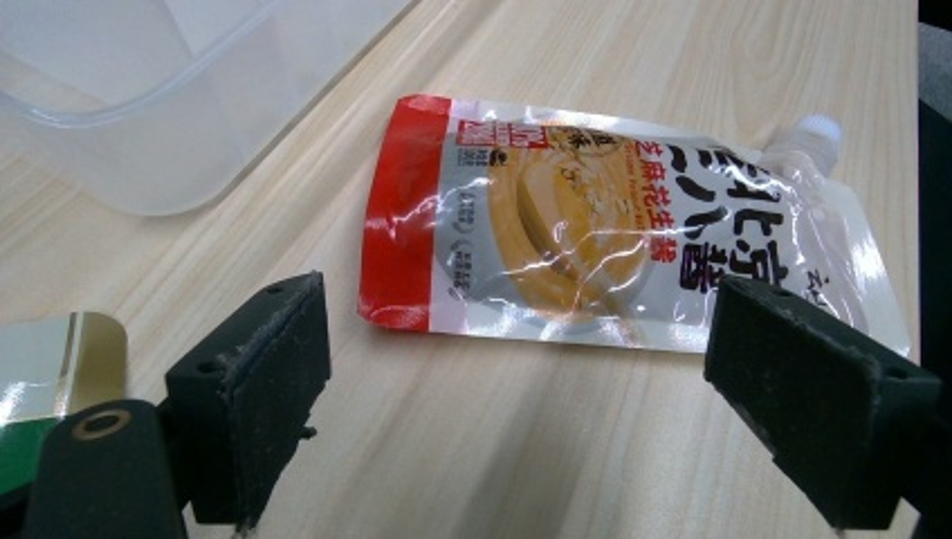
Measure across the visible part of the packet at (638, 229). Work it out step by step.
True size ≈ 16.1 cm
Edges: (368, 208), (873, 249)
Size in the image = sqrt((873 - 368)^2 + (249 - 208)^2) = 507 px
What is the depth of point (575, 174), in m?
0.150
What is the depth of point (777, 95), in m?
0.209
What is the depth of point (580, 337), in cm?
13.8
